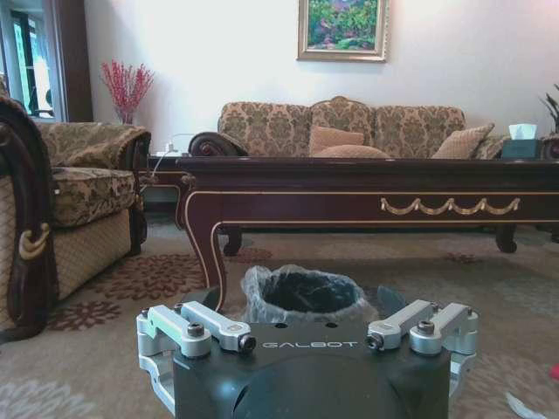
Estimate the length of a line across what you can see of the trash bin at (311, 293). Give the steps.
True size ≈ 22.5 cm
Edge pixels: (246, 295), (363, 292)
Size in the image = sqrt((363 - 246)^2 + (295 - 292)^2) = 117 px
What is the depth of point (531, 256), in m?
1.818
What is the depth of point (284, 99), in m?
3.082
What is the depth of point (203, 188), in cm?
104.0
